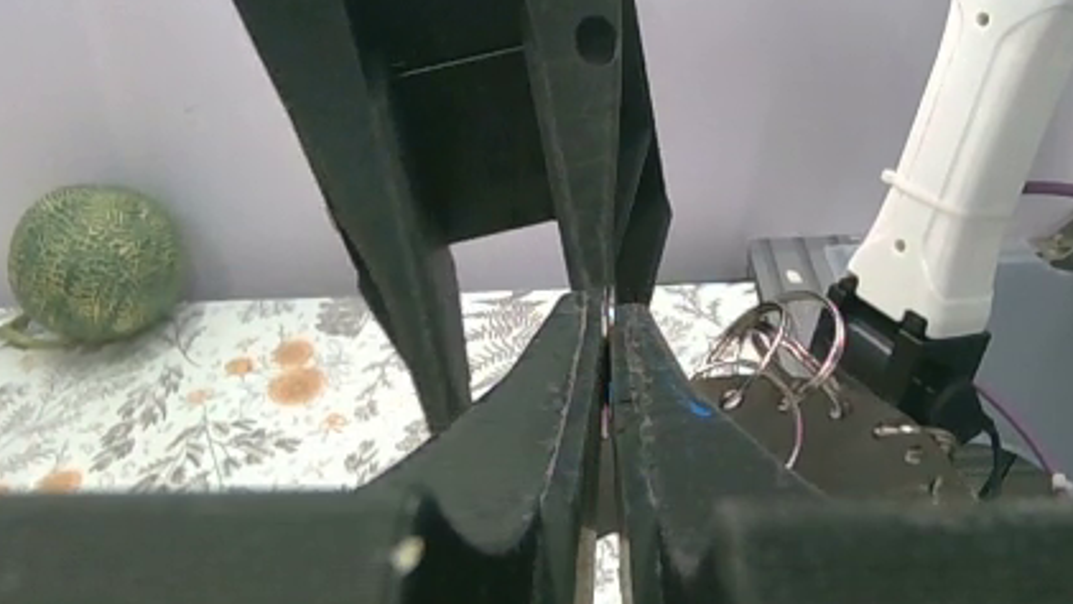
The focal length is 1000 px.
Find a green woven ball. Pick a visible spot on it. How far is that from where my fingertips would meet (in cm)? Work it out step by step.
Where the fingertips would meet: pixel (605, 319), depth ≈ 14.9 cm
Green woven ball: pixel (93, 266), depth ≈ 70.4 cm
Ahead = object depth - fingertip depth = 70.4 - 14.9 = 55.5 cm
Right of the fingertips ≈ -36.8 cm
Down from the fingertips ≈ 3.1 cm
Straight-line distance = √(ahead² + right² + down²) = √(55.5² + (-36.8)² + 3.1²) = 66.7 cm
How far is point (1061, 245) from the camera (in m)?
0.830
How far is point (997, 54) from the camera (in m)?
0.461
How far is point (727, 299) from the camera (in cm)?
79.8
